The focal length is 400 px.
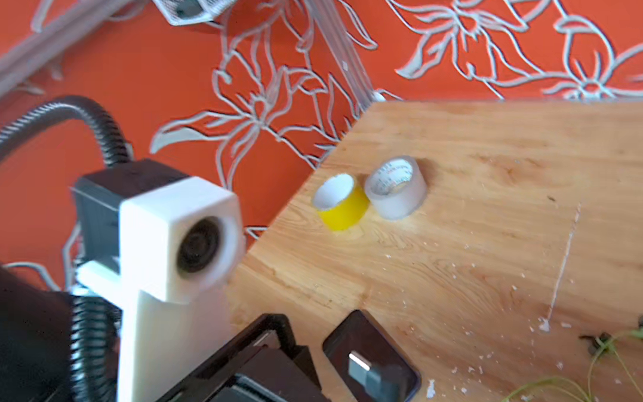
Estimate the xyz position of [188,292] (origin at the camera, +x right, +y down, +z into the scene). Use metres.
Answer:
(-0.046, 0.031, 0.150)

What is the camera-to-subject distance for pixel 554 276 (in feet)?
1.403

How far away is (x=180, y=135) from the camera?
0.762 m

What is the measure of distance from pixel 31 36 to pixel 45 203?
0.700ft

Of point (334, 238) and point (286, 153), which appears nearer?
point (334, 238)

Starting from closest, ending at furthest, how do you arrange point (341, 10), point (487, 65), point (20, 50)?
point (20, 50)
point (487, 65)
point (341, 10)

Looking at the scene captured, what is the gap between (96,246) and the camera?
163 millimetres

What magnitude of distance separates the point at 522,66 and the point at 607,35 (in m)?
0.138

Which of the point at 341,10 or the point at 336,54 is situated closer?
the point at 341,10

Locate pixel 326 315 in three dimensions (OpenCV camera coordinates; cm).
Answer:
(1.1, 15.8, 58.8)

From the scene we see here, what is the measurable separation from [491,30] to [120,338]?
2.275ft

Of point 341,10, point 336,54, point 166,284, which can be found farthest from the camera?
point 336,54

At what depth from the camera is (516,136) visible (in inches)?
24.71

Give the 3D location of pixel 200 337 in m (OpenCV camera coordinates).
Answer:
(-0.050, 0.054, 0.175)

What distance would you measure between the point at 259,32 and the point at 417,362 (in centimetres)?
65.9

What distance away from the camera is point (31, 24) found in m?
0.620

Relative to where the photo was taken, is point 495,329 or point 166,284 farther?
point 495,329

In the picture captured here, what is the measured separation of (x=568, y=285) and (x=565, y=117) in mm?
302

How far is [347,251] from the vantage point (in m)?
0.660

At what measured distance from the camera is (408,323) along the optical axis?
19.64 inches

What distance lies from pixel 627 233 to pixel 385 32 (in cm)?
59.3

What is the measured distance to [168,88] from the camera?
744 millimetres

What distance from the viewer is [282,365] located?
0.563 feet
